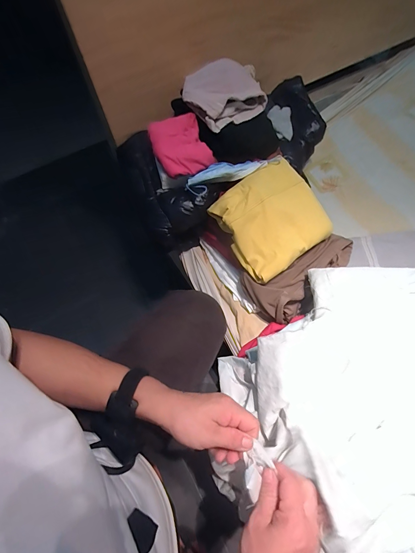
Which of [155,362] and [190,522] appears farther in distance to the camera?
[190,522]

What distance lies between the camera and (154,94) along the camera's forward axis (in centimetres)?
71.9

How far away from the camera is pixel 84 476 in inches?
9.58

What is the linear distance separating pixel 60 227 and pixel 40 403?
1409mm

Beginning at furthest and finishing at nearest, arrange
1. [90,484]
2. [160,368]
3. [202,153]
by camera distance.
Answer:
[202,153] > [160,368] > [90,484]

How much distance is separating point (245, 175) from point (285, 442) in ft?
1.563

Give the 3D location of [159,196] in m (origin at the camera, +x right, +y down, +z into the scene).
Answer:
(-0.101, -0.170, 0.625)

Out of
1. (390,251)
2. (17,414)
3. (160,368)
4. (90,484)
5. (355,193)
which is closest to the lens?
(17,414)

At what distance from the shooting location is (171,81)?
2.345 ft

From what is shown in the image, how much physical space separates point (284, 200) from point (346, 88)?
0.757 meters

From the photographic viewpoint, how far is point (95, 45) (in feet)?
1.868

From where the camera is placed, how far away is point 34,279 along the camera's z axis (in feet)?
5.131

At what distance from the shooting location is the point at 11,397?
22.0 centimetres

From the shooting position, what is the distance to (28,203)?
1.353 m

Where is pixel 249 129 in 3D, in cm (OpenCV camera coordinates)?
(9.3, -32.7, 65.6)

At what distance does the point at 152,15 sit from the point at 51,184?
3.295 feet

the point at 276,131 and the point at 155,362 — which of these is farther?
the point at 276,131

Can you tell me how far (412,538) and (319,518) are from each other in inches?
7.25

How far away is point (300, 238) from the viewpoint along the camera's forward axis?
576mm

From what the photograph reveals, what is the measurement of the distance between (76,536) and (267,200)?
0.535 m

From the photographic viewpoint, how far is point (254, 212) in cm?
56.1

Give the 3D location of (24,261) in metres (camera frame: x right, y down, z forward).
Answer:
(-0.913, -0.077, 1.477)

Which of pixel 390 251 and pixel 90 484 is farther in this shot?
pixel 390 251
